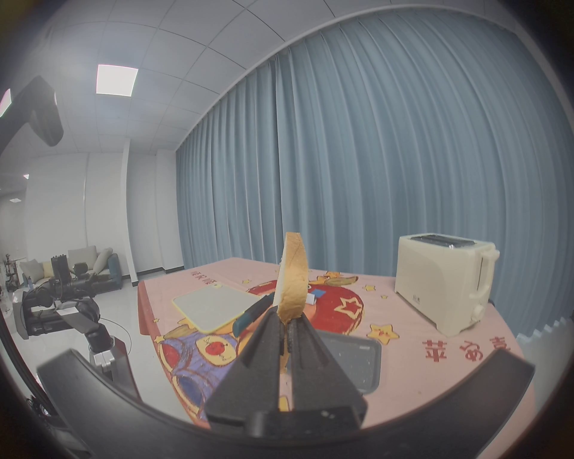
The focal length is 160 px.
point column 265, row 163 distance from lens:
130 centimeters
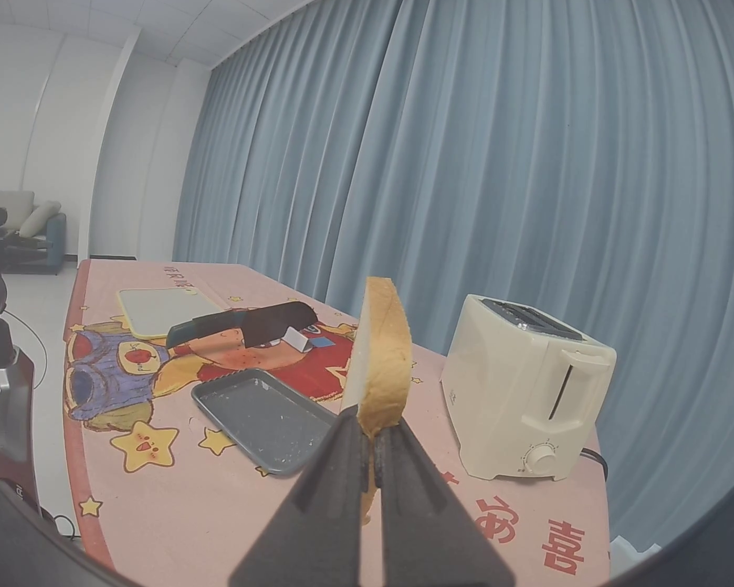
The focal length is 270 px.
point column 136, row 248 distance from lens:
283 centimeters
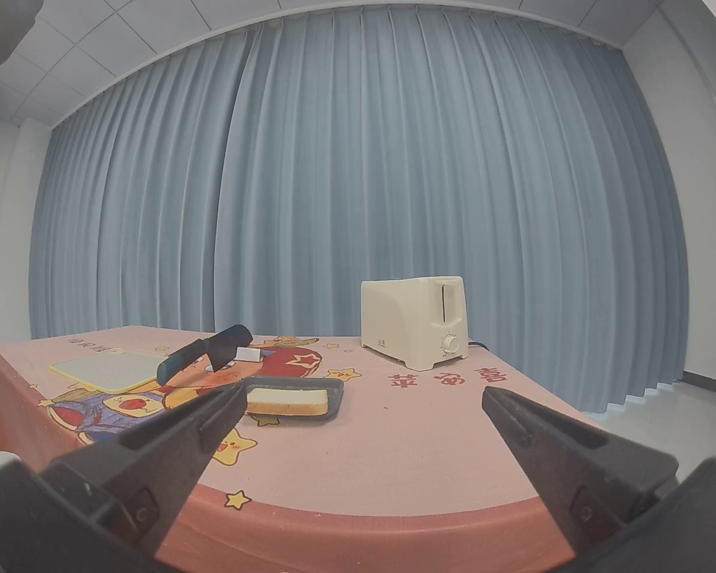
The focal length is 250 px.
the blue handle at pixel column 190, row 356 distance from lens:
34 centimeters
